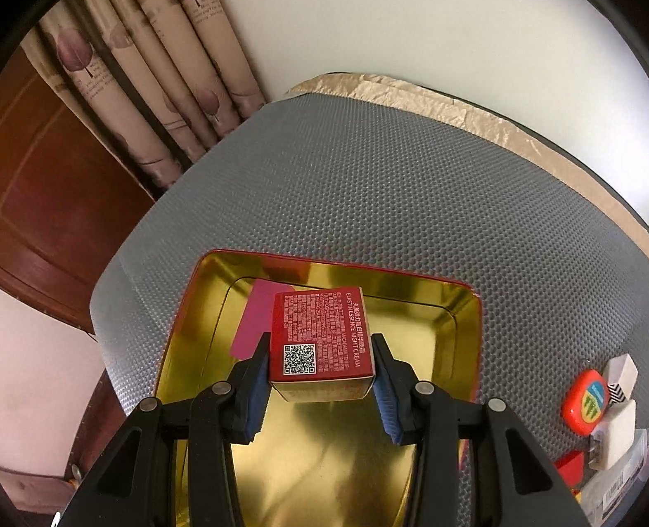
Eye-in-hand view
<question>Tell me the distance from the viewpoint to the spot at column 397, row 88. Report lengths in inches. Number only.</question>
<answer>12.9</answer>
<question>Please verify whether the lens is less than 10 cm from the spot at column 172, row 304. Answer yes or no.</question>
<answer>No.</answer>
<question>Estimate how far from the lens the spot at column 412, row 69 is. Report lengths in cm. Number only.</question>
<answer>31.9</answer>
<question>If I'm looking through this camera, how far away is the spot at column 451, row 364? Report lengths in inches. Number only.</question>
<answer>5.7</answer>
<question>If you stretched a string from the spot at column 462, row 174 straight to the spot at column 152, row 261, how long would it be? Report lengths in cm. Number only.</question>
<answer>36.2</answer>
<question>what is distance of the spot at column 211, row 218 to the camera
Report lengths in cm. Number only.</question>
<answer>26.6</answer>
